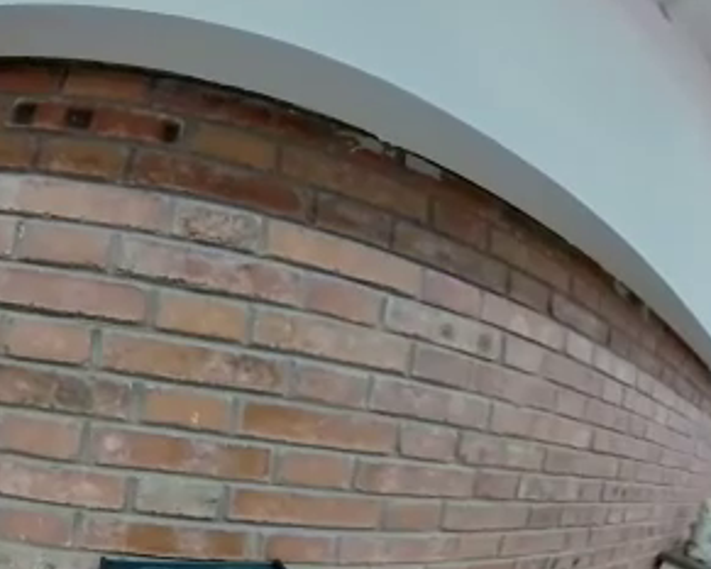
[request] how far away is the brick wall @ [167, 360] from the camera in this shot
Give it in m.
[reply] 0.397
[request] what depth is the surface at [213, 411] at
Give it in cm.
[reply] 40.9
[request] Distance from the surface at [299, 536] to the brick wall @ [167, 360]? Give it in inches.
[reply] 12.0
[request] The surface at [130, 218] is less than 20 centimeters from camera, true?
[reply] no
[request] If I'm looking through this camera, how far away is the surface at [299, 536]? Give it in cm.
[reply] 42.2
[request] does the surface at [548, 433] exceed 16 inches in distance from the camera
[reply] yes
